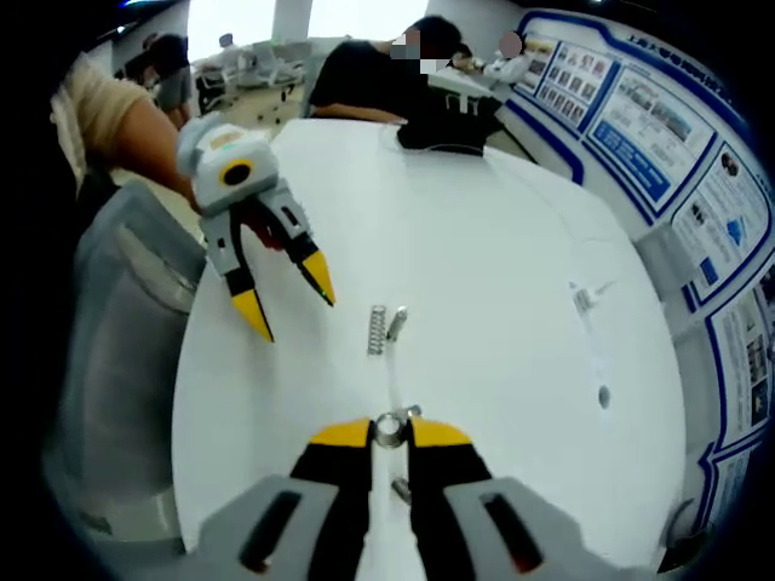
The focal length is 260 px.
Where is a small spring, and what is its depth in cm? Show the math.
Location: (378, 311)
Edge pixels: (375, 354), (379, 305)
Apparent span = √((379 − 375)² + (354 − 305)²) = 49 px
True span ≈ 5.4 cm
Depth = focal length × true span / apparent span = 260 × 5.4 / 49 = 28.7 cm
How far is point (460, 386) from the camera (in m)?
0.261
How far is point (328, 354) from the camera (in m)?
0.252
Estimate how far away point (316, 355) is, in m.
0.249
